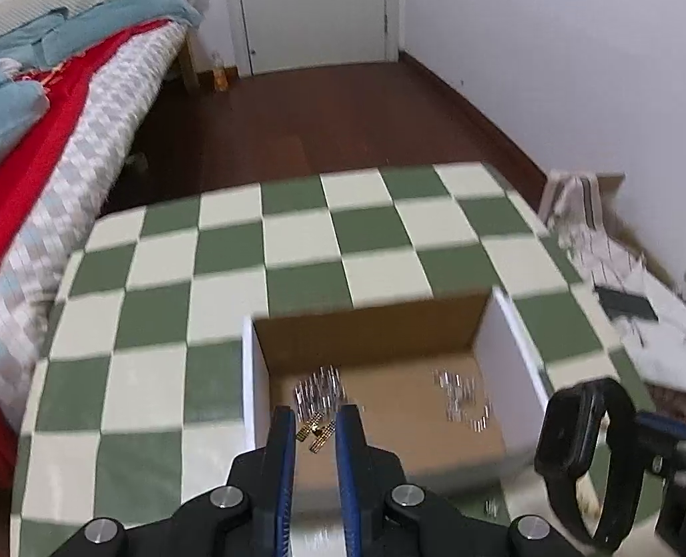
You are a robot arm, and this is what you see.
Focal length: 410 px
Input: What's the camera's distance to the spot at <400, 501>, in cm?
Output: Approx. 7.2 cm.
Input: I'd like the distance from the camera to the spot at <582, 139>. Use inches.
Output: Approx. 38.8 in.
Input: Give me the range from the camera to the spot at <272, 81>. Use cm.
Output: Approx. 200.6 cm.
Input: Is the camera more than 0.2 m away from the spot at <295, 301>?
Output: Yep.
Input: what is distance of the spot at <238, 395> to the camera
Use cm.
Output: Approx. 30.4 cm.
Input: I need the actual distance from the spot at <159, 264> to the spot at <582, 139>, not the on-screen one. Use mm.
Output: Approx. 1127 mm.
